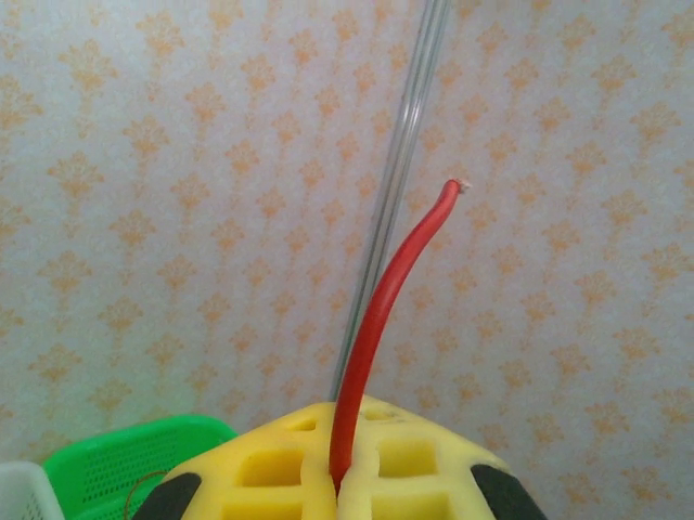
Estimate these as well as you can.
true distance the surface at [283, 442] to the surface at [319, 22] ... 28.3 inches
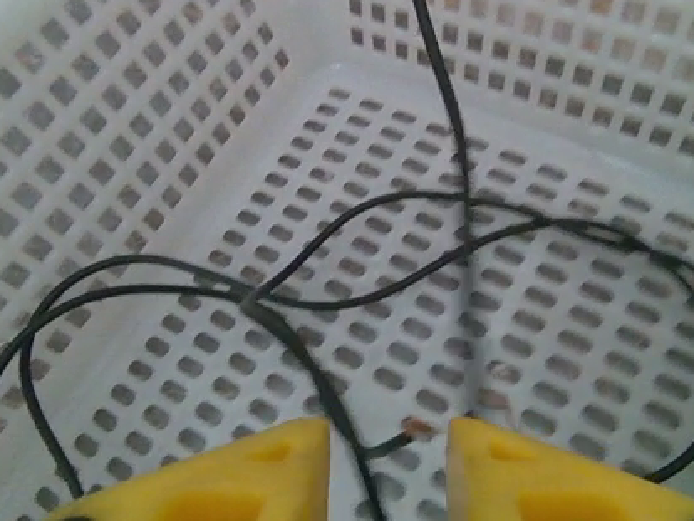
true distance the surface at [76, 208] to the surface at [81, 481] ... 3.4 inches
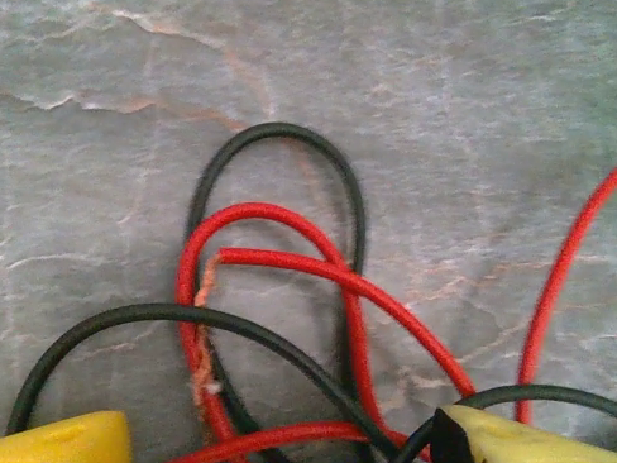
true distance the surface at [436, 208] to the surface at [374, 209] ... 0.7 inches
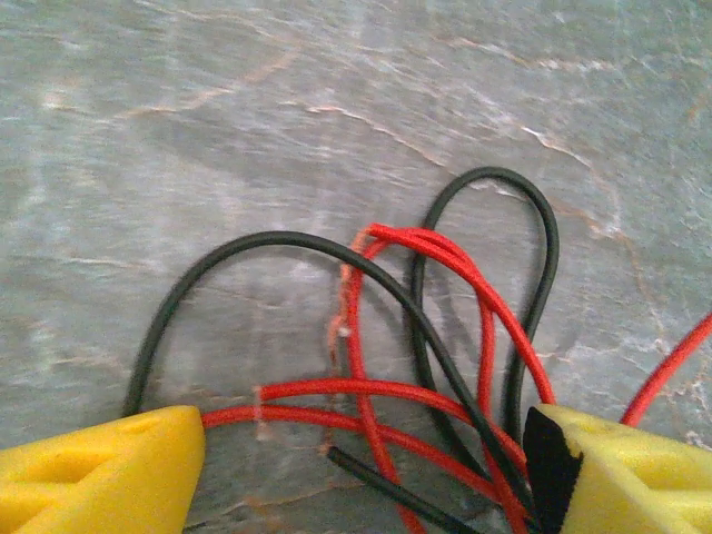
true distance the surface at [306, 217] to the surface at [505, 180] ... 2.3 inches
